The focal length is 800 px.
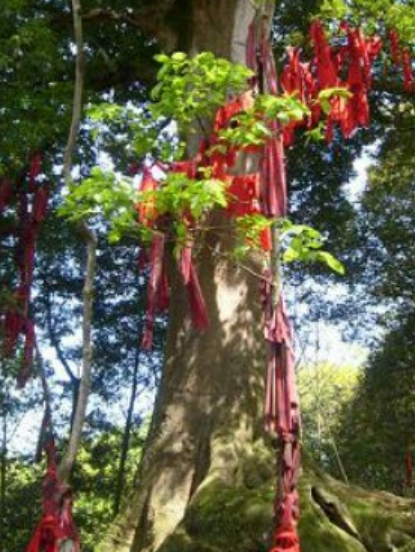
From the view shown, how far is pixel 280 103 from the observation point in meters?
4.18

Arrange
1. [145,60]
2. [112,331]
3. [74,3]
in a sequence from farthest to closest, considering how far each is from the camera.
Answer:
1. [112,331]
2. [145,60]
3. [74,3]

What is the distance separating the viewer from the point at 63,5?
10116 millimetres

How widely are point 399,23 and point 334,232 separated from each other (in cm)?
483

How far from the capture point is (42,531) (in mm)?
5411

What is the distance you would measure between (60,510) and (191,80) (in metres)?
2.66

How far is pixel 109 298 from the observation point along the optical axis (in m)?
15.2

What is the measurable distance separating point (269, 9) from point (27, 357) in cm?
413

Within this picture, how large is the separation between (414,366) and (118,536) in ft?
31.2

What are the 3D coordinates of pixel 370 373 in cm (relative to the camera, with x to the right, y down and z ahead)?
(312, 186, 1531)

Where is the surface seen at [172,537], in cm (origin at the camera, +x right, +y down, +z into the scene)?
(-25, 184, 571)

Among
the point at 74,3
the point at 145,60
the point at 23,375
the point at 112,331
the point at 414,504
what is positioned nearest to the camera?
the point at 74,3

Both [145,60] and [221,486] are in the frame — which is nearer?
[221,486]

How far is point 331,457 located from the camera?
18.2 meters

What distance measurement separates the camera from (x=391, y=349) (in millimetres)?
14606

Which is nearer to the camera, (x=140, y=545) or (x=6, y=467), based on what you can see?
(x=140, y=545)

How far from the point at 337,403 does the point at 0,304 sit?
1354cm

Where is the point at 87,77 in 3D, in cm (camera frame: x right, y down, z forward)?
(-148, -246, 975)

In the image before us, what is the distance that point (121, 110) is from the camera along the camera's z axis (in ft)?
15.4

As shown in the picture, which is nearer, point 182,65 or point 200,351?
point 182,65

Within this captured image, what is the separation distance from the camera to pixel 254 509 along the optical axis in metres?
5.65

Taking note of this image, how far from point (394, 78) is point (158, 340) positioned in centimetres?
734

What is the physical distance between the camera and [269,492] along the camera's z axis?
5.86 metres
